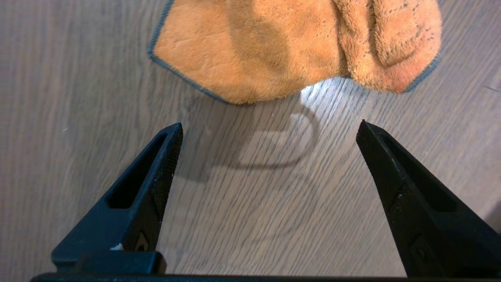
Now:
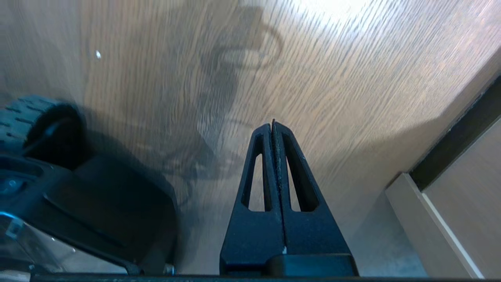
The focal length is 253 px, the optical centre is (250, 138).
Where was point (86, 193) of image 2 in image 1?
out of view
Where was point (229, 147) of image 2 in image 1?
out of view
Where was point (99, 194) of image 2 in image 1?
out of view
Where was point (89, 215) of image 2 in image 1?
out of view
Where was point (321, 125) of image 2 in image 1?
out of view
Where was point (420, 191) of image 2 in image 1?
out of view
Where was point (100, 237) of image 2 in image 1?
out of view
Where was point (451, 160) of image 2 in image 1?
out of view
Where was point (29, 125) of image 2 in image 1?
out of view
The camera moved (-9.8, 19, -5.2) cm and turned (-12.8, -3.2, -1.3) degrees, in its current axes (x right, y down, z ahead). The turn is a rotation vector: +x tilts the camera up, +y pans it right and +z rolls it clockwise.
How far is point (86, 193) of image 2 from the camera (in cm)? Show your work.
In image 1: out of view, so can't triangulate
Depth ≈ 32.1 cm
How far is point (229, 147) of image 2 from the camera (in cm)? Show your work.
In image 1: out of view, so can't triangulate
Depth ≈ 48.1 cm
